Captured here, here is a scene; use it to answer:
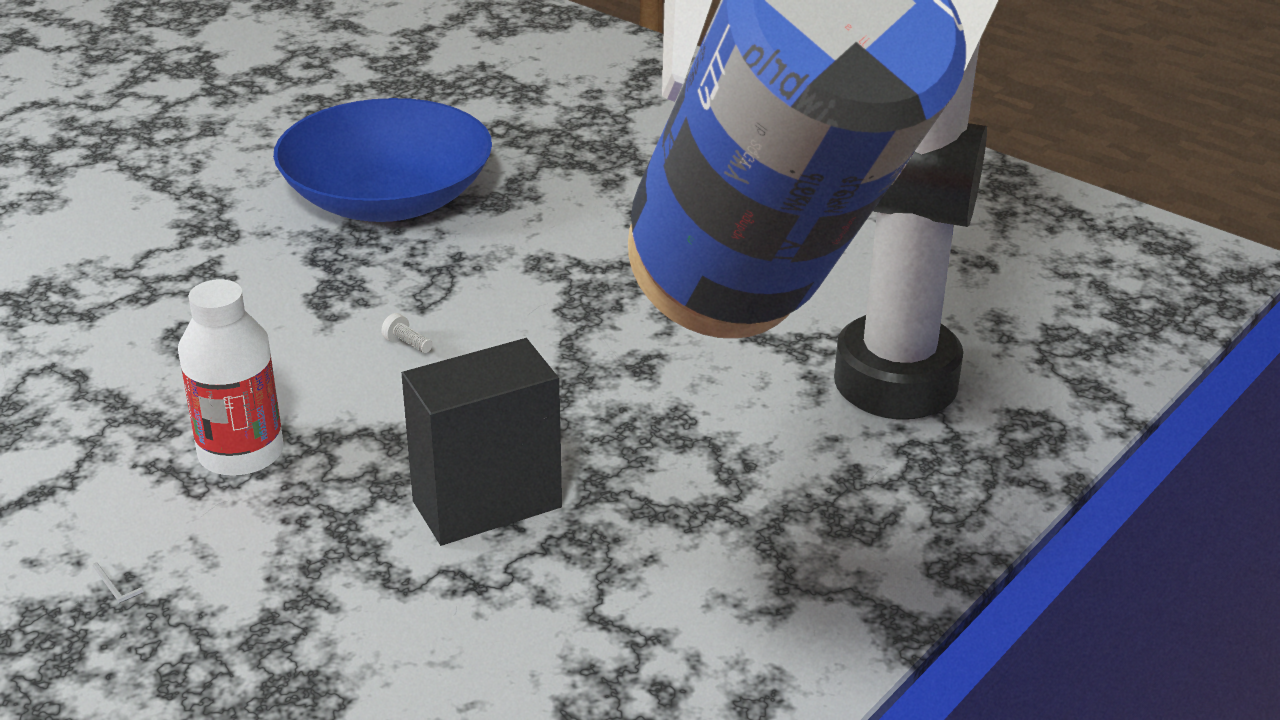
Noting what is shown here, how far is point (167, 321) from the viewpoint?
1137 mm

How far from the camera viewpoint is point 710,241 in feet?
1.785

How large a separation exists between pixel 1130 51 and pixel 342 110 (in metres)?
2.033

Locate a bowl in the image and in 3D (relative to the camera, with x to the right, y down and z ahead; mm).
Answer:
(383,157), at (-202, -160, 1316)

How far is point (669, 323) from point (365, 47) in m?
0.516

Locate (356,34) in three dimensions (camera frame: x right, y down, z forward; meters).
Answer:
(-0.259, -0.297, 1.523)

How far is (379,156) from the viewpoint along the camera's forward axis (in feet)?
4.317

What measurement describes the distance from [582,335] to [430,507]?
0.221 meters

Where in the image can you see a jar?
(785,151)

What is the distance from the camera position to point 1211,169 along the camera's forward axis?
2621 millimetres

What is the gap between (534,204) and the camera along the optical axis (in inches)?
50.10

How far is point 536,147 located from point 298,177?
0.650 ft

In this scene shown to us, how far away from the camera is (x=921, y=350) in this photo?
104.3 cm

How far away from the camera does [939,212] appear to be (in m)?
0.973

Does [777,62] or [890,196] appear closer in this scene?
[777,62]

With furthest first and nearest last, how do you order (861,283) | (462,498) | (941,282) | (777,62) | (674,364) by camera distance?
(861,283) > (674,364) > (941,282) > (462,498) > (777,62)

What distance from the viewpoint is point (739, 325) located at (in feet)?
1.941

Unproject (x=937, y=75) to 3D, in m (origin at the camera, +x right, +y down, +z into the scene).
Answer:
(0.086, -0.082, 0.484)

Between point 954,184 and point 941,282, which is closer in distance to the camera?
point 954,184
